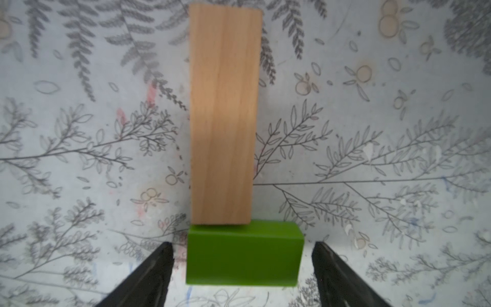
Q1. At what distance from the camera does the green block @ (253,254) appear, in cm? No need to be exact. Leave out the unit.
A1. 9

